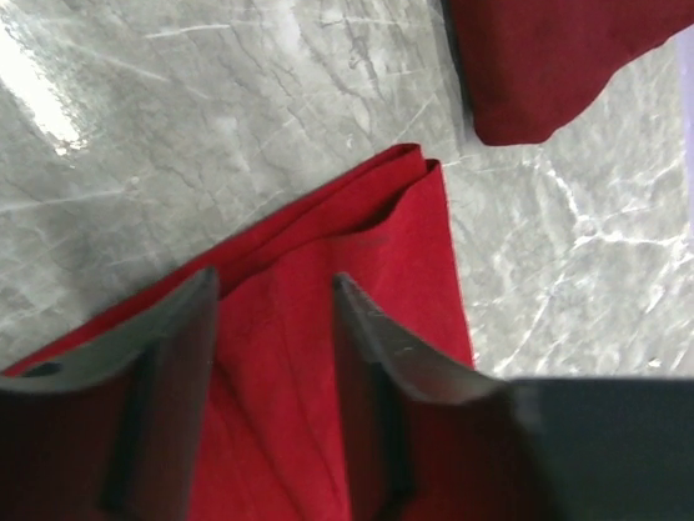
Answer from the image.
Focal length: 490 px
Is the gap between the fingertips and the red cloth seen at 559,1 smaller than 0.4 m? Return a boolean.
True
